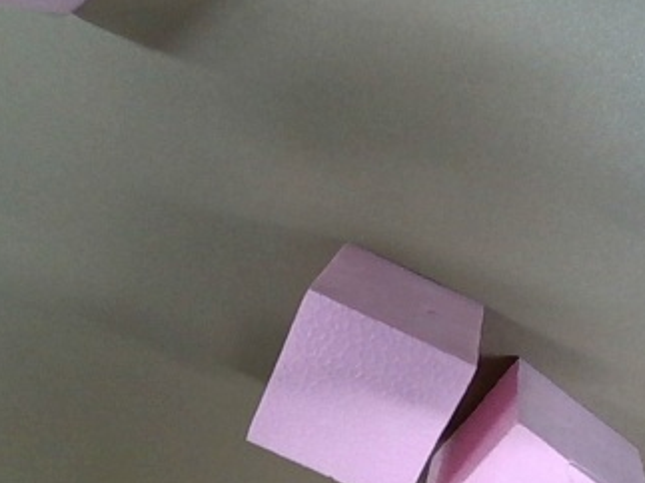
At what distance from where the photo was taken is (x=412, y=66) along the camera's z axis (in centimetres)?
28.5

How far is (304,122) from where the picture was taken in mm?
301

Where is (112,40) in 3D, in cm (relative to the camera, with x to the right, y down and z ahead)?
(-7.8, -7.6, 31.5)

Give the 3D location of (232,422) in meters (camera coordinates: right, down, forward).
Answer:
(-0.038, 0.078, 0.337)

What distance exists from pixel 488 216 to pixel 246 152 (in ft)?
0.316

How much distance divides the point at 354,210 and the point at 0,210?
15.0cm

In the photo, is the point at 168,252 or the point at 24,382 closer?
the point at 168,252

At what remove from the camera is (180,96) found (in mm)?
312

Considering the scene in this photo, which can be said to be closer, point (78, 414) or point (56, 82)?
point (56, 82)

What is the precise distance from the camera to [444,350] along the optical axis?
242 millimetres

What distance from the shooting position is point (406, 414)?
24.6cm

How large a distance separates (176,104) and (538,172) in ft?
0.462

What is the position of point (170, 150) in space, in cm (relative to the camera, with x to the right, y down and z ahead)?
(-5.8, -3.5, 31.8)

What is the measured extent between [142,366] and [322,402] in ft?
0.386

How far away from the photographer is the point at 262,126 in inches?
12.03

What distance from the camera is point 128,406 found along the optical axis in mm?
349

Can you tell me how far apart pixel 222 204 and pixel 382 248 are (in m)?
0.066

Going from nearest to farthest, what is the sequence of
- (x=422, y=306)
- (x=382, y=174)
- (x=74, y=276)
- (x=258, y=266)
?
(x=422, y=306) → (x=382, y=174) → (x=258, y=266) → (x=74, y=276)

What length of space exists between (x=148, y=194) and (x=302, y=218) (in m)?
0.064

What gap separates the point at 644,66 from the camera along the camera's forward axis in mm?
263

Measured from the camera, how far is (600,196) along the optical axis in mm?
275

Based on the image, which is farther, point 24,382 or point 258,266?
point 24,382

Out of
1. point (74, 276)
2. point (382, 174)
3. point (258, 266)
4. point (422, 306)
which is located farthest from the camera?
point (74, 276)
